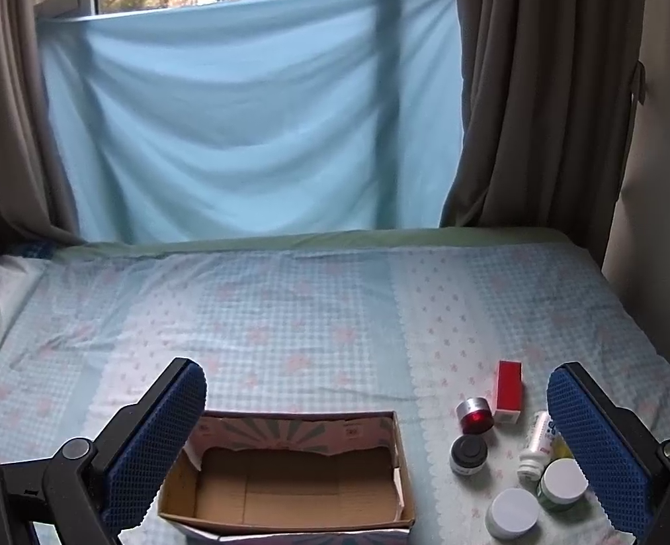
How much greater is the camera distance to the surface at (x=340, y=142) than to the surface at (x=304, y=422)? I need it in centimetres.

59.0 centimetres

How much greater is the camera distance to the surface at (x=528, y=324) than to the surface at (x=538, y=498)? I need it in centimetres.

27.4 centimetres

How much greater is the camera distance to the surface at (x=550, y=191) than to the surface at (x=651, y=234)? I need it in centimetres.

18.5 centimetres

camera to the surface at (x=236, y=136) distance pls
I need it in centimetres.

111.4 centimetres

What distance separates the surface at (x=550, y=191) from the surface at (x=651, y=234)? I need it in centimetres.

31.0 centimetres

